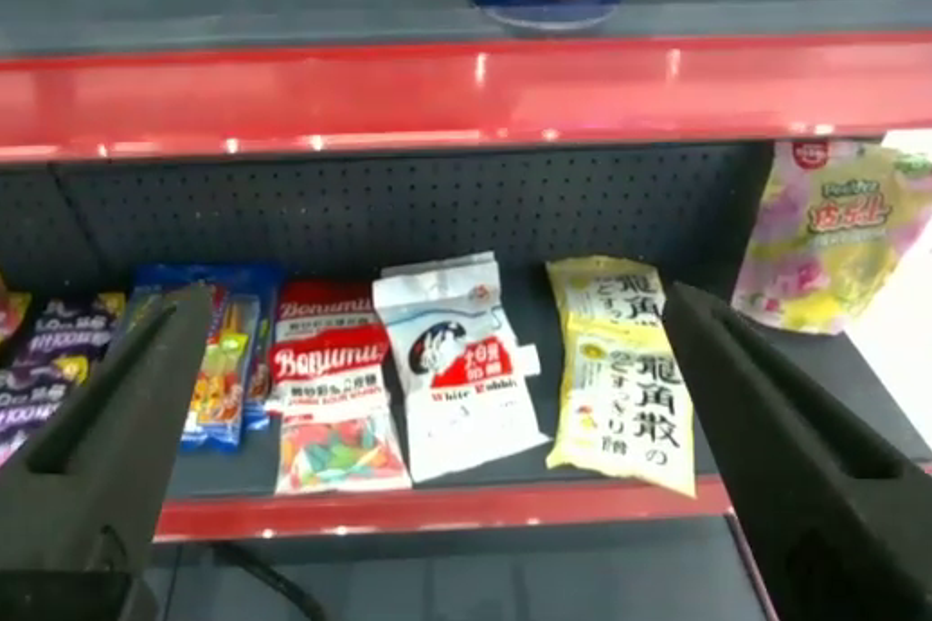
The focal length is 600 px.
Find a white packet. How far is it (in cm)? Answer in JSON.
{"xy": [461, 360], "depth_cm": 60.0}
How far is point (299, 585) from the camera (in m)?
0.87
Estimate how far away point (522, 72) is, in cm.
24.6
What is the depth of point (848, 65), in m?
0.25
